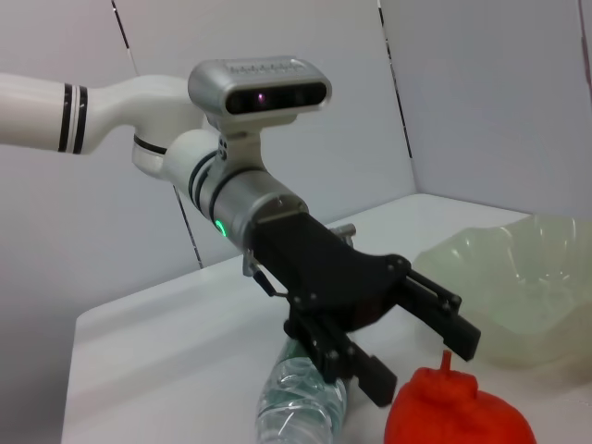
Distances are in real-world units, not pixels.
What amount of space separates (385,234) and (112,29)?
496 mm

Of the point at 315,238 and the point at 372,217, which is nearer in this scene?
the point at 315,238

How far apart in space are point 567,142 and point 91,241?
2.220 feet

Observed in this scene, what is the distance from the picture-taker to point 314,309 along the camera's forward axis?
312 millimetres

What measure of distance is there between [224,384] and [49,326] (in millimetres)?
460

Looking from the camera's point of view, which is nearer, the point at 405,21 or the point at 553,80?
the point at 553,80

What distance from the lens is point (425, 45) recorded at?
85.5 centimetres

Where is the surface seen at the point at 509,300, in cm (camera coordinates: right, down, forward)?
(19.6, 7.3, 53.4)

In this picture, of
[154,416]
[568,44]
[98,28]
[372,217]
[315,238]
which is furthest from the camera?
[372,217]

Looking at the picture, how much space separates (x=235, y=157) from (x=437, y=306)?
181 millimetres

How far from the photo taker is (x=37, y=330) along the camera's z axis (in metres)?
0.863

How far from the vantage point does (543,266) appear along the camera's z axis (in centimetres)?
54.9

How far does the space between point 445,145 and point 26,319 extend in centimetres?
70.1

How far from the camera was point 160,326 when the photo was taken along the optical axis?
719mm

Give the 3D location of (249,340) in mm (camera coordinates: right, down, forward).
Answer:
(-57, 128, 608)

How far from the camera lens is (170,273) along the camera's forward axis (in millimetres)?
914

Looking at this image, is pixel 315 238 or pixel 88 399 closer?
pixel 315 238

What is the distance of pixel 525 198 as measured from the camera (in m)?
0.756

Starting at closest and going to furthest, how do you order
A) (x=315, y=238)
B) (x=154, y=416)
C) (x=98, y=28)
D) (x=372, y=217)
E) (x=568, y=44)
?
(x=315, y=238)
(x=154, y=416)
(x=568, y=44)
(x=98, y=28)
(x=372, y=217)

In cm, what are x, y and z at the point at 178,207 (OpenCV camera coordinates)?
(-19.9, -2.5, 89.8)

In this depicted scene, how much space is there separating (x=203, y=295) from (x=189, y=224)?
16.3 centimetres

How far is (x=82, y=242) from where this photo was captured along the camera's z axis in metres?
0.862

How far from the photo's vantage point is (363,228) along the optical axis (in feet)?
2.924
